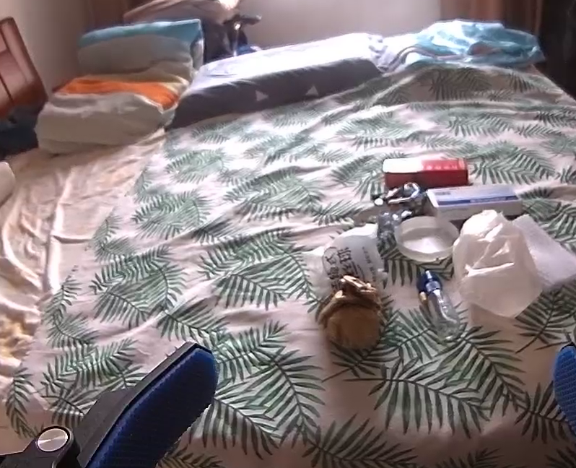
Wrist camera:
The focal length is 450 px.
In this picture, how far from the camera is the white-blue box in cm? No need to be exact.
60 cm, roughly.
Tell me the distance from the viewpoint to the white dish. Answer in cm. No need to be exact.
It's about 60 cm away.
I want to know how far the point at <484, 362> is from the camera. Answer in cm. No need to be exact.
I'd estimate 41 cm.
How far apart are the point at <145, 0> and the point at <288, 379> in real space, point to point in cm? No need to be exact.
Approximately 237 cm.
